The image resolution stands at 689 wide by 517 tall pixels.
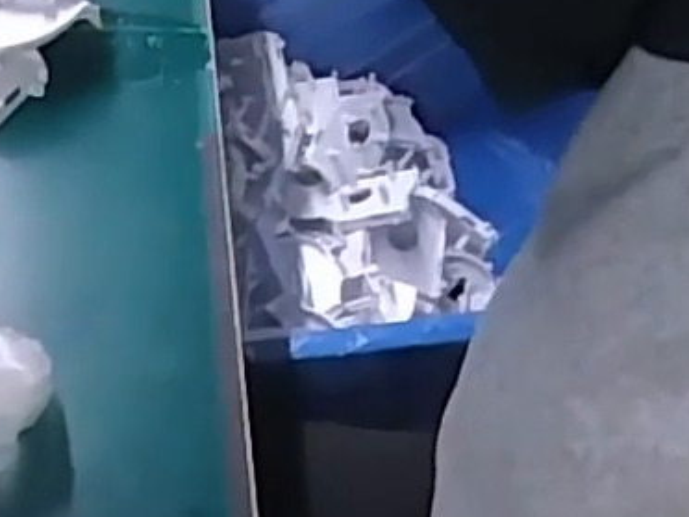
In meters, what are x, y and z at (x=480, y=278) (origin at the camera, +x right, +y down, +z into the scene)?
(0.106, 0.015, 0.935)

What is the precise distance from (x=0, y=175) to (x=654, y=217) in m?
0.33

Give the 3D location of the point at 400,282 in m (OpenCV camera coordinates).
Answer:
(0.042, 0.018, 0.892)

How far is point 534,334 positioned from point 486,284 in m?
0.66

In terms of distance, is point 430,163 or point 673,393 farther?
point 430,163

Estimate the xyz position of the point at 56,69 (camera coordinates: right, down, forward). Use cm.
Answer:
(-13.0, -8.5, 49.8)

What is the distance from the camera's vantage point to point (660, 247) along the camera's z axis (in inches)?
9.83

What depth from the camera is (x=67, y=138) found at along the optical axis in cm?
50.3

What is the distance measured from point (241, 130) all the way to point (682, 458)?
647 mm

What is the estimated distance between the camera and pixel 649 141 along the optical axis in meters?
0.26

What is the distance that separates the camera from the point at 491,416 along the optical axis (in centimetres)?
30.3

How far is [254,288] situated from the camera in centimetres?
74.7

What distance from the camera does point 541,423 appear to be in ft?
0.91

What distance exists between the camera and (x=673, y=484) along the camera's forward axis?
256mm

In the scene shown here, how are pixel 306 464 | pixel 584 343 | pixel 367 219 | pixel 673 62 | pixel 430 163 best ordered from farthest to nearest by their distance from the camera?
pixel 430 163
pixel 367 219
pixel 306 464
pixel 584 343
pixel 673 62

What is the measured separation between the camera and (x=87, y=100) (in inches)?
19.87

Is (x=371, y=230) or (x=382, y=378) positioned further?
(x=371, y=230)

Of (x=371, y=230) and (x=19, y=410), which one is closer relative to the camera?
(x=19, y=410)

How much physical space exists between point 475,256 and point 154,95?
475mm

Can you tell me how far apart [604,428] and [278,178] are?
0.63m

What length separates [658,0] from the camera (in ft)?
0.76

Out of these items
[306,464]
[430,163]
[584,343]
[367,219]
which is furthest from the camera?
[430,163]

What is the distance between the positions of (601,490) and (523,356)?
0.04 metres
